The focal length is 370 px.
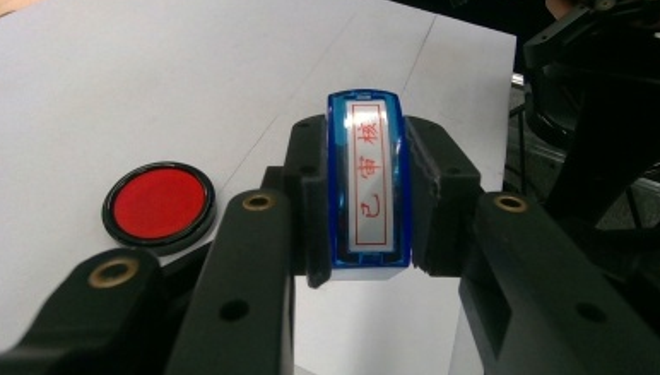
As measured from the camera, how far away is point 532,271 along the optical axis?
0.060 metres

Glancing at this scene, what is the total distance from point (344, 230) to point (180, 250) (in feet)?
0.554

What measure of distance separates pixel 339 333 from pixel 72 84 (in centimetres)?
30.4

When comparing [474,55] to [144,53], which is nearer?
[144,53]

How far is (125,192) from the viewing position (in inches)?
9.70

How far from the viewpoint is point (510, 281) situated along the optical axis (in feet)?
0.210

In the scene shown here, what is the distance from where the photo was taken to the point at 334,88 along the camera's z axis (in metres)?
0.358

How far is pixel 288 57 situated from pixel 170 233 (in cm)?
22.7

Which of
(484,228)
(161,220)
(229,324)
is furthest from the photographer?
(161,220)

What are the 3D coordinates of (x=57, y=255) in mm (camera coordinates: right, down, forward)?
(-165, 41, 228)

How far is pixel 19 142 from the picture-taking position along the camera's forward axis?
0.277 m

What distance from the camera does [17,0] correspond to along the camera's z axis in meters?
0.415

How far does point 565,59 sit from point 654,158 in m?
0.150

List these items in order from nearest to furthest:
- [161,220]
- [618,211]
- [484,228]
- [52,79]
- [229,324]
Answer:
[229,324]
[484,228]
[161,220]
[52,79]
[618,211]

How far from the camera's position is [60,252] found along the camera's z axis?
0.753 ft

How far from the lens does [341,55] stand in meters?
0.394

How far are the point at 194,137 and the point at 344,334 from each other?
19.0cm

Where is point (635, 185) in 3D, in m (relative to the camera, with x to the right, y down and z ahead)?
(0.768, -0.004, 0.907)

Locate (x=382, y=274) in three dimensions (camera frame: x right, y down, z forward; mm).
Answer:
(16, 26, 112)

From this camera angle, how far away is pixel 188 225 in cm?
23.6

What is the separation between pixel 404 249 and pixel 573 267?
0.156ft

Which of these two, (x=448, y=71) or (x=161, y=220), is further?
(x=448, y=71)
